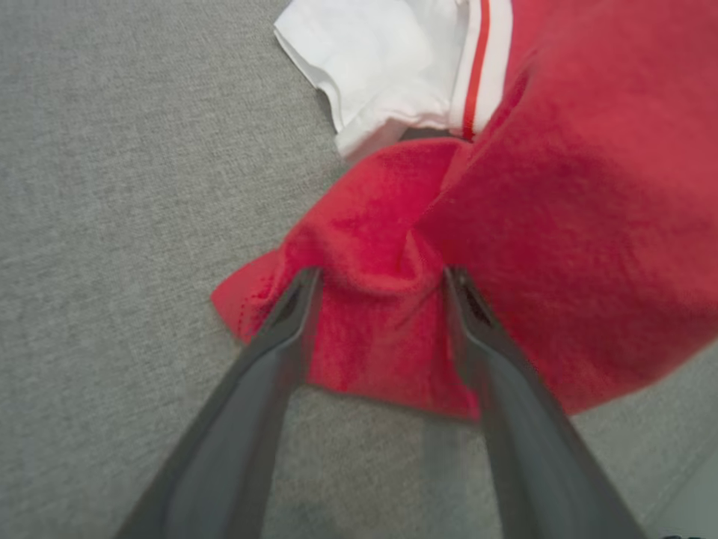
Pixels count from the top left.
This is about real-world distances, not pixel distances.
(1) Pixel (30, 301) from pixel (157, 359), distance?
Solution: About 3.7 cm.
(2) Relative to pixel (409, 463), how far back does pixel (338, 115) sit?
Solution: About 3.9 cm.
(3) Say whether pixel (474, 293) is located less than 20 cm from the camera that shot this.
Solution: Yes.
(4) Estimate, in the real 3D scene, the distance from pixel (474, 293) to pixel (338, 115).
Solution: About 9.3 cm.
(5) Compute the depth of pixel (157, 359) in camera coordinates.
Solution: About 9.7 cm.
